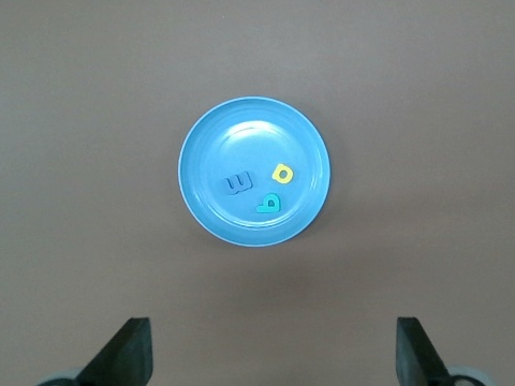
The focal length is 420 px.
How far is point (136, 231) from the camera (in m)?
0.573
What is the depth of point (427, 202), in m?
0.574
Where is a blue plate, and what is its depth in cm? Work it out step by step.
Location: (253, 160)
Edges: (179, 171), (329, 171)
Span in pixels = 329 - 179 = 150 px
Actual span: about 19.6 cm
Depth = focal length * actual span / span in pixels = 420 * 19.6 / 150 = 54.9 cm
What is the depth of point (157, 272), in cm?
57.9
